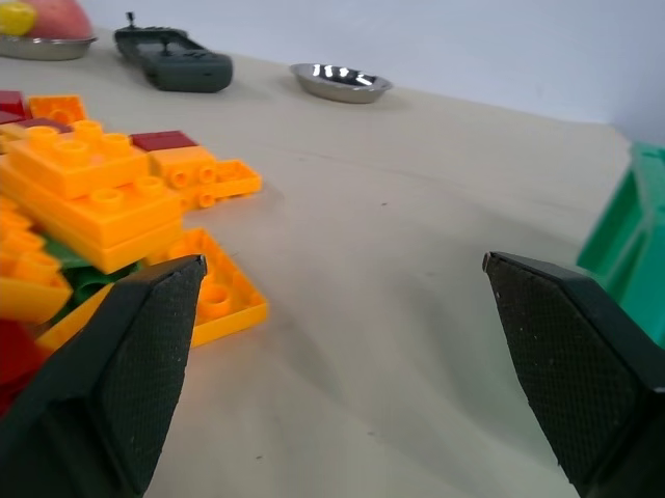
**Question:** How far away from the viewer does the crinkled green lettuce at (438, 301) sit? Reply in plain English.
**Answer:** No crinkled green lettuce in view, so I can't say.

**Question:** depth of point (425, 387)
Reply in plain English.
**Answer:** The estimated depth of point (425, 387) from the camera is 0.156m.

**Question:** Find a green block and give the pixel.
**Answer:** (89, 272)

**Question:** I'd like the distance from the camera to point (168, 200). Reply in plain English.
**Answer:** By my estimate, point (168, 200) is 0.161m from the camera.

